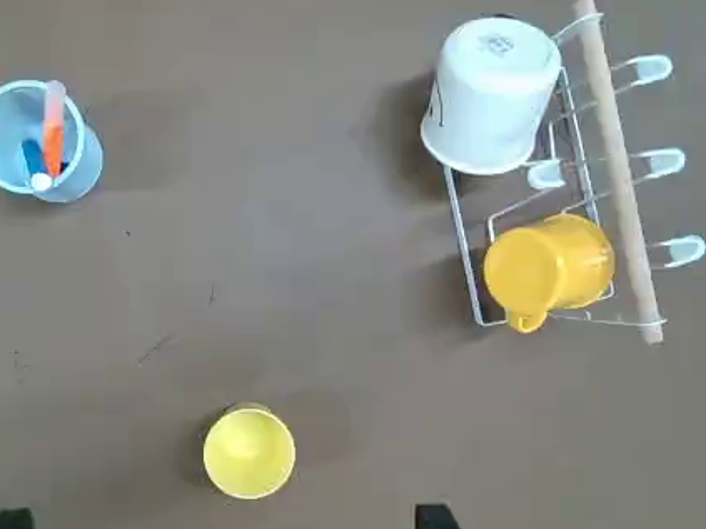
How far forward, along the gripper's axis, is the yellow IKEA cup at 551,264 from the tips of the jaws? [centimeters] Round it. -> 31 cm
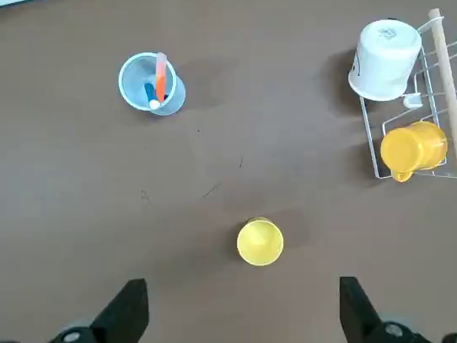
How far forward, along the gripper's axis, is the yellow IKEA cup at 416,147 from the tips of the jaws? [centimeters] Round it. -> 30 cm
